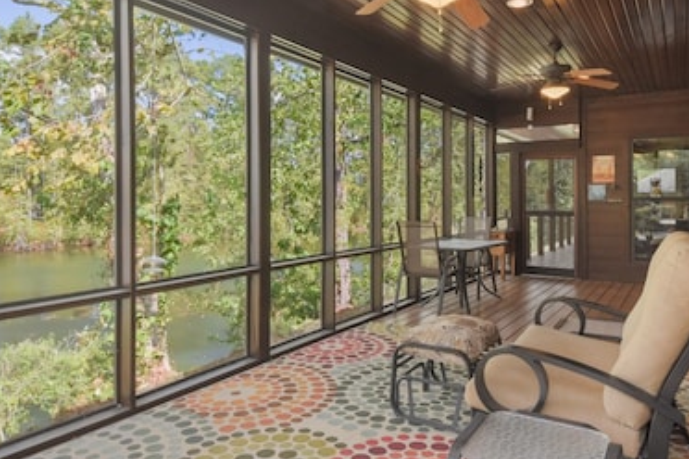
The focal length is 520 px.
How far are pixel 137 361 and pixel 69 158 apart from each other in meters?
1.31

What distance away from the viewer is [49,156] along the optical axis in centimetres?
293

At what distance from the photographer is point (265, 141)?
4078mm

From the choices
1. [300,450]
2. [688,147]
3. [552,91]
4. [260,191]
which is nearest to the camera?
[300,450]

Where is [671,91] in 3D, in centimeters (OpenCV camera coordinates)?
(480, -203, 735)

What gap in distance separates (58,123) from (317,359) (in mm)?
2424

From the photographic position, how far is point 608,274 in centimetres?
787

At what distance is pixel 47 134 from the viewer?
9.52 feet

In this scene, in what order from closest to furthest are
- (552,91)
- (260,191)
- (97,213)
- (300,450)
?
(300,450), (97,213), (260,191), (552,91)

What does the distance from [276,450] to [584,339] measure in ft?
5.38

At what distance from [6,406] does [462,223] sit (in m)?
5.57

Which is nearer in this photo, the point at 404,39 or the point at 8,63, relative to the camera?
the point at 8,63

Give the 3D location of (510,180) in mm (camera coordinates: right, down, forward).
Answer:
(2833, -846, 8716)

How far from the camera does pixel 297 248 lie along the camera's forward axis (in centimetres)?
471

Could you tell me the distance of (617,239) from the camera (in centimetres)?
779

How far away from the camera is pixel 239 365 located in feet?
12.8

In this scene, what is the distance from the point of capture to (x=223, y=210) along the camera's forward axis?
13.0 feet

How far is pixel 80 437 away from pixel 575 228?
7.37 meters

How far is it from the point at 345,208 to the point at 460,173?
293 centimetres

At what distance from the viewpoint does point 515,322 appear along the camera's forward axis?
17.0 feet

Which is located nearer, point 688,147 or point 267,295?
point 267,295

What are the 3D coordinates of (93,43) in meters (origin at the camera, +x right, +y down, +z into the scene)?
(-1.47, -1.10, 3.08)

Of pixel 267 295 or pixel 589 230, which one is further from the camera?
pixel 589 230
